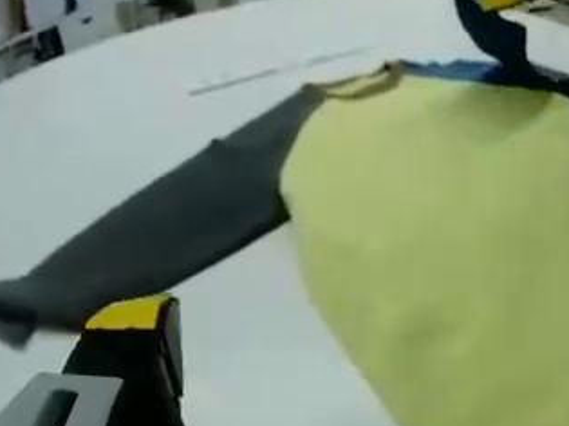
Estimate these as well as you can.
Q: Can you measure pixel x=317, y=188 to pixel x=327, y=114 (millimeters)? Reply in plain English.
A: Roughly 121 mm.
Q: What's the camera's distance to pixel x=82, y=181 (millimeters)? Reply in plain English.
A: It's 378 mm away.
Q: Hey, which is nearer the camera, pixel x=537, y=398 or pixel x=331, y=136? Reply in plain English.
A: Pixel x=537, y=398 is in front.
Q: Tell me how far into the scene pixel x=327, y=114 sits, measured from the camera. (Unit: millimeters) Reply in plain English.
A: It's about 387 mm away.
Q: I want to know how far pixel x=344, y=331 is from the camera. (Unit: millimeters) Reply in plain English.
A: It's about 210 mm away.
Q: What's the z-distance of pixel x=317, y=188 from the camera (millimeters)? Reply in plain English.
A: Somewhere near 300 mm.
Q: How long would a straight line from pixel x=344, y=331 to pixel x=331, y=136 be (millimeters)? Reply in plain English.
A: ~202 mm
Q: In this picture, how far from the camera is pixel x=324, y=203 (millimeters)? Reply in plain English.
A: The depth is 288 mm.
